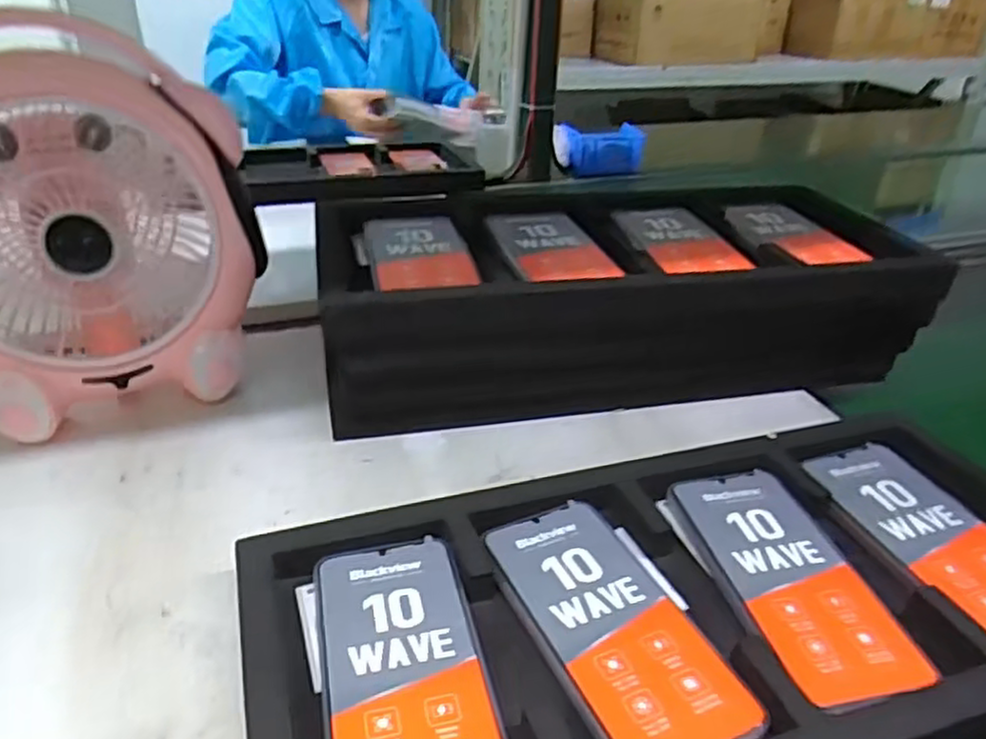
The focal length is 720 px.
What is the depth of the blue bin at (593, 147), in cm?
128.8
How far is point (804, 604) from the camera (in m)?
0.412
